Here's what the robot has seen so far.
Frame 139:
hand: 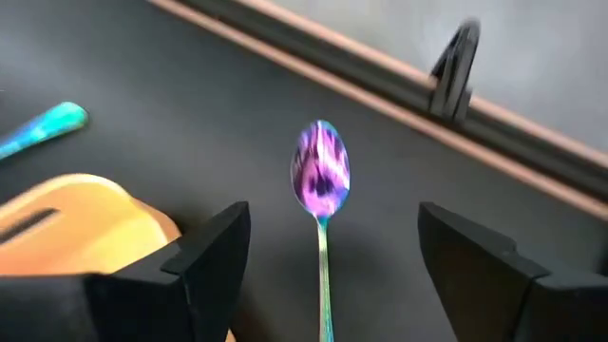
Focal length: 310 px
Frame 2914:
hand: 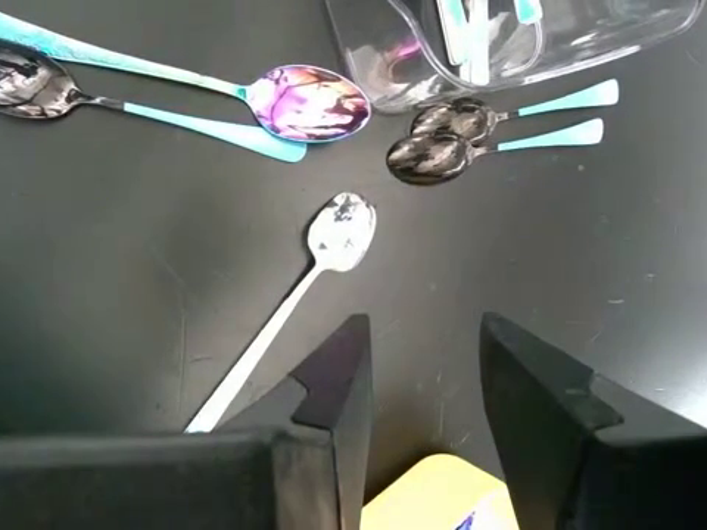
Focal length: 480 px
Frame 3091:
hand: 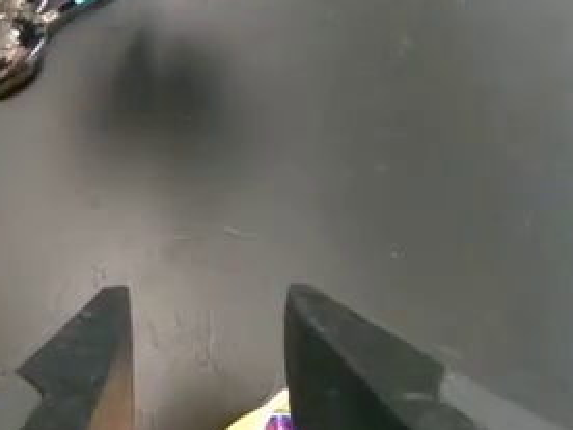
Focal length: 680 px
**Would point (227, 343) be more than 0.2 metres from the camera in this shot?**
Yes

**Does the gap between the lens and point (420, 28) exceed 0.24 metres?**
Yes

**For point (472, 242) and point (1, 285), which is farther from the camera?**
Point (472, 242)

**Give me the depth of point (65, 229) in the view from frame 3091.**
Approx. 0.301 metres

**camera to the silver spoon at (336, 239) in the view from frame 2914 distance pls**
Approx. 0.302 metres

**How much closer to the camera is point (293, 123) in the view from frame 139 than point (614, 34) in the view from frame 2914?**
0.120 metres

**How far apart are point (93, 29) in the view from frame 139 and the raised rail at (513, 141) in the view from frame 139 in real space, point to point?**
Approx. 0.358 metres

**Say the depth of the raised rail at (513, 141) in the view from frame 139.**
Approx. 0.219 metres

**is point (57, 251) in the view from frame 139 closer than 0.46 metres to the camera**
Yes

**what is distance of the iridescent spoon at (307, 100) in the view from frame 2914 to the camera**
Approx. 0.276 metres

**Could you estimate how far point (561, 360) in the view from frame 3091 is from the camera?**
Approx. 0.386 metres

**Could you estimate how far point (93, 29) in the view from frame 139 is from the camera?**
Approx. 0.275 metres

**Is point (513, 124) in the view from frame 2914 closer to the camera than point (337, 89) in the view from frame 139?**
No

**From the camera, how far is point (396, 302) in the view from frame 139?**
Approx. 0.212 metres

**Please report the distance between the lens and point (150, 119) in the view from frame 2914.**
Approx. 0.269 metres

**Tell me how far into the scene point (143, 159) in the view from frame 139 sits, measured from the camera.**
Approx. 0.245 metres

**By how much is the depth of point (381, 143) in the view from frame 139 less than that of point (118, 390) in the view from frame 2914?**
0.039 metres

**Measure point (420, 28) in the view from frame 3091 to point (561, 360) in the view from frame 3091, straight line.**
Approx. 0.197 metres

